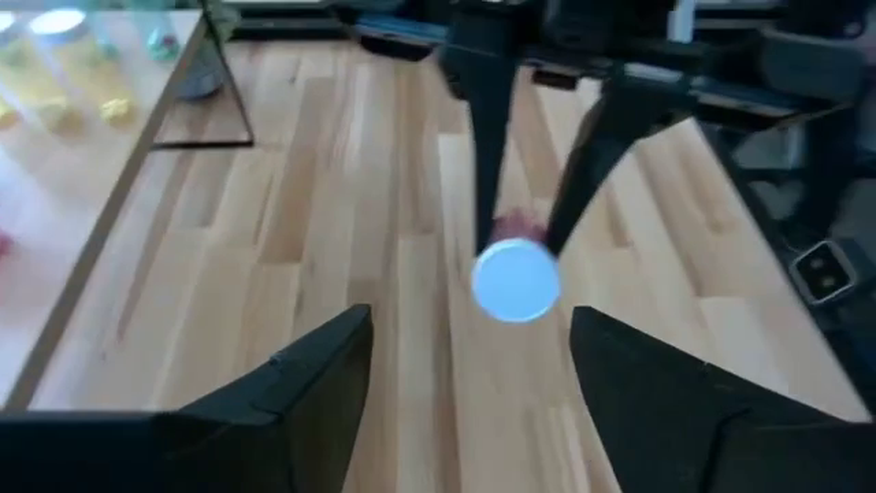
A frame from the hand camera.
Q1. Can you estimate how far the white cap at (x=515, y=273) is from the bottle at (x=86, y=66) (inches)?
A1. 11.2

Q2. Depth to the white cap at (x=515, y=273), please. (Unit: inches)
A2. 6.2

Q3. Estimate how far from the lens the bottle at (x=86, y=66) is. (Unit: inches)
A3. 10.3

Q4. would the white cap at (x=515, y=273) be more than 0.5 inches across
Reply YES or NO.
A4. YES

